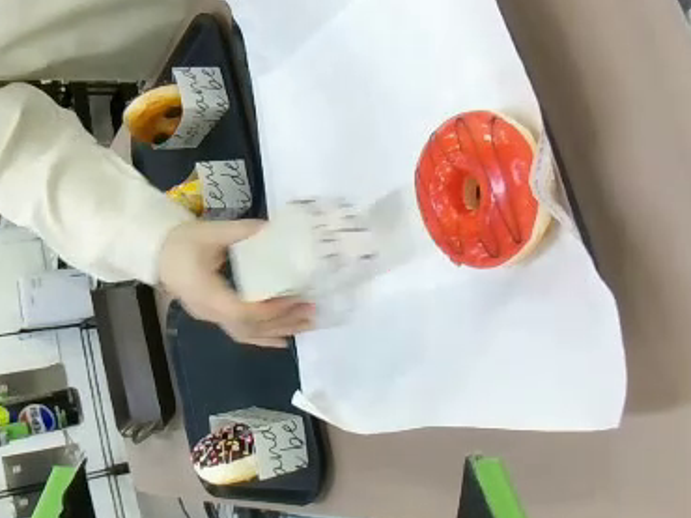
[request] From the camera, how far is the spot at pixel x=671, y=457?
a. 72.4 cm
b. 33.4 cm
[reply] b
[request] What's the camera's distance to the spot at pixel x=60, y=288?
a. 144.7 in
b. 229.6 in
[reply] a
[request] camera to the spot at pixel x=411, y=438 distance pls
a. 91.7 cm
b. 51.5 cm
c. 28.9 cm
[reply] b
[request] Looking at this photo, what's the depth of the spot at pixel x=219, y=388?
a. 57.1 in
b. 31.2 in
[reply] b
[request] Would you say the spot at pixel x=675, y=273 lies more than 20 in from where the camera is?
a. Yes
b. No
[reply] b
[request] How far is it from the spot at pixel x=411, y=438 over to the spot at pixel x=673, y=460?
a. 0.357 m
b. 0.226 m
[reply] b
